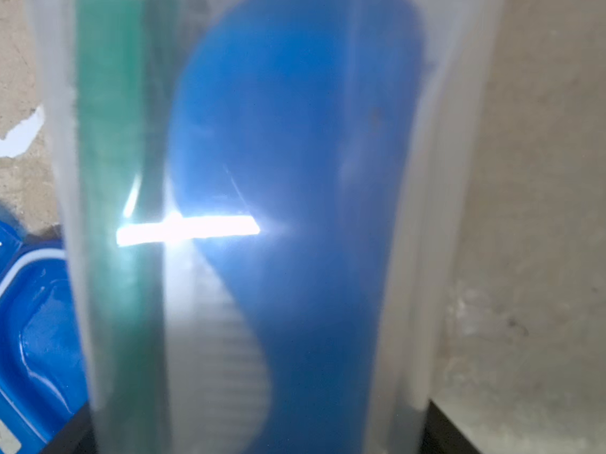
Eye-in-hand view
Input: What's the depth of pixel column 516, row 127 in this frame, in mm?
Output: Depth: 106 millimeters.
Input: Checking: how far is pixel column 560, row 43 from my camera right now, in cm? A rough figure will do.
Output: About 10 centimeters.
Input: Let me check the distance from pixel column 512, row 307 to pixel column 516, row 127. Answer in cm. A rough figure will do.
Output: About 5 centimeters, straight-line.
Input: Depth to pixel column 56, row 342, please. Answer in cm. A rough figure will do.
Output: The depth is 14 centimeters.
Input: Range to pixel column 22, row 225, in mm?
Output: That's 132 millimeters.
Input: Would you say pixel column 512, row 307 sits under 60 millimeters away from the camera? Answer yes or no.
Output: No
